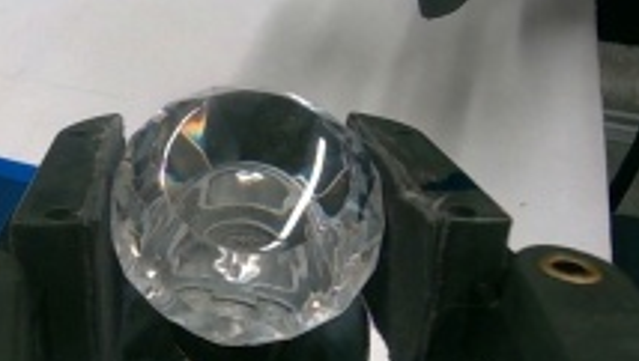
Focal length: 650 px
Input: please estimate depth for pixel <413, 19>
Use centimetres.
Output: 36 centimetres
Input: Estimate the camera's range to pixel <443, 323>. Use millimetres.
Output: 87 millimetres
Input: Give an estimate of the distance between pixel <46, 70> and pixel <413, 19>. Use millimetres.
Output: 194 millimetres
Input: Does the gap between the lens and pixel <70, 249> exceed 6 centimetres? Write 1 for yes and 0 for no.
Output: 1
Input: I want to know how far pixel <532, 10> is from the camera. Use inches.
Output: 15 inches
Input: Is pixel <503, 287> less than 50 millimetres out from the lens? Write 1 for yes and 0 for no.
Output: 0
